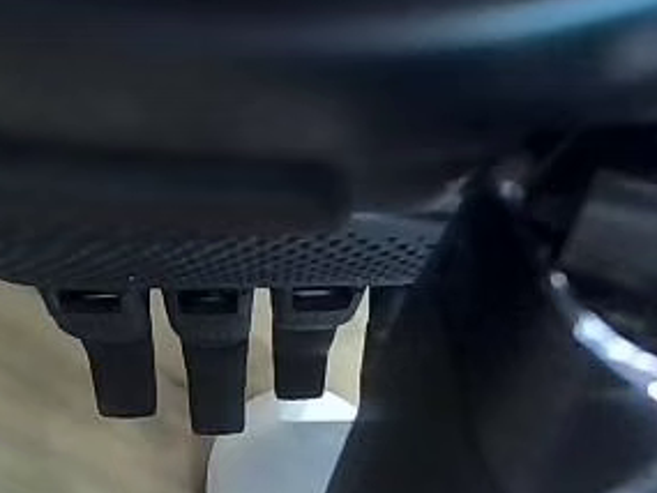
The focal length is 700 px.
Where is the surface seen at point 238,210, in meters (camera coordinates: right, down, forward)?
(-0.009, -0.003, 0.066)

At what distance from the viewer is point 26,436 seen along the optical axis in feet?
0.51

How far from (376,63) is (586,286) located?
0.02 m

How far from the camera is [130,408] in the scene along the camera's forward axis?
14.5cm

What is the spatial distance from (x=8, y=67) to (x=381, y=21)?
2.7cm

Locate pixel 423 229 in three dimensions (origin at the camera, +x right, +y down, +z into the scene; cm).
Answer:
(1.1, -0.2, 8.1)

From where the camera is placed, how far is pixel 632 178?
0.06 metres

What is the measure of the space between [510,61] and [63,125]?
0.114 ft

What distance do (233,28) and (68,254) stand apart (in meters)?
0.04

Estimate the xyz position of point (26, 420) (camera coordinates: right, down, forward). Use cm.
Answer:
(-7.3, 4.2, 15.9)

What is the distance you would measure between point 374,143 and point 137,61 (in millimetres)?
20

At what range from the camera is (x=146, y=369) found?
0.463 ft

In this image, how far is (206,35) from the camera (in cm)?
5.2

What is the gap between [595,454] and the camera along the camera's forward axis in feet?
0.17

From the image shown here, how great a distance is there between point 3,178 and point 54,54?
14 mm

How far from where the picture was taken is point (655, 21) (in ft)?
0.18

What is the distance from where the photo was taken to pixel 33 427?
0.521 feet

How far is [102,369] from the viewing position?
0.14 metres
